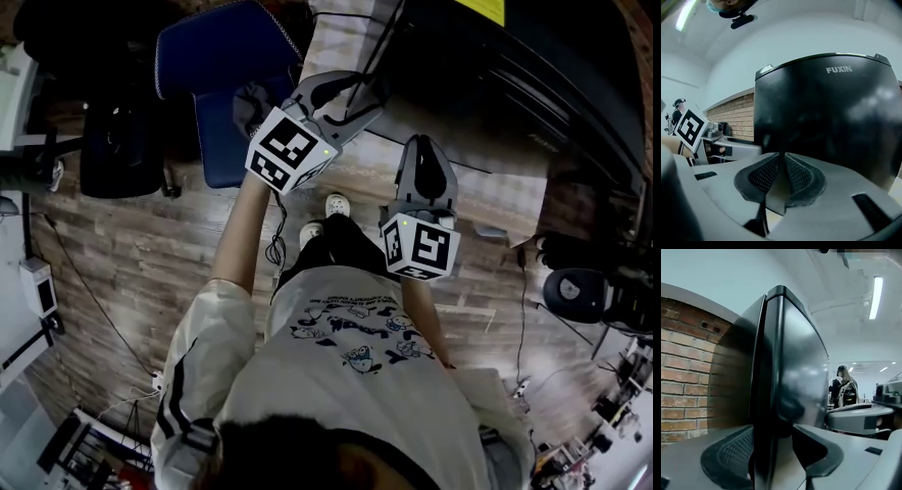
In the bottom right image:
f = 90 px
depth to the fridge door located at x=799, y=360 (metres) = 0.136
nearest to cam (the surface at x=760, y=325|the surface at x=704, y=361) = surface at x=760, y=325
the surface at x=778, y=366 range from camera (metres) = 0.106
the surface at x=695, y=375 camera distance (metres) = 0.298
